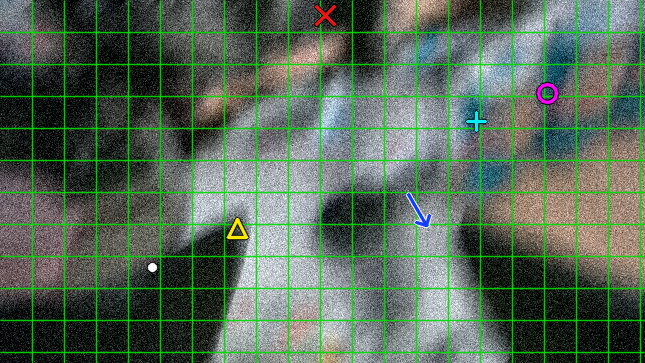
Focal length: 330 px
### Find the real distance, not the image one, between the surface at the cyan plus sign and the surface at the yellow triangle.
21.3 cm

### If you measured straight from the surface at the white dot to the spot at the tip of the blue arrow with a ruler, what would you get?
34.4 cm

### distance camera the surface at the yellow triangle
9.8 cm

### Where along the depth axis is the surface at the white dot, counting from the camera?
6.9 cm

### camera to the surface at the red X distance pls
50.8 cm

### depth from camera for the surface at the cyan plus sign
24.5 cm

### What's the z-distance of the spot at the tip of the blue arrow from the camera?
37.4 cm

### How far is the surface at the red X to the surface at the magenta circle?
35.7 cm

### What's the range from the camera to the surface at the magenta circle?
26.0 cm

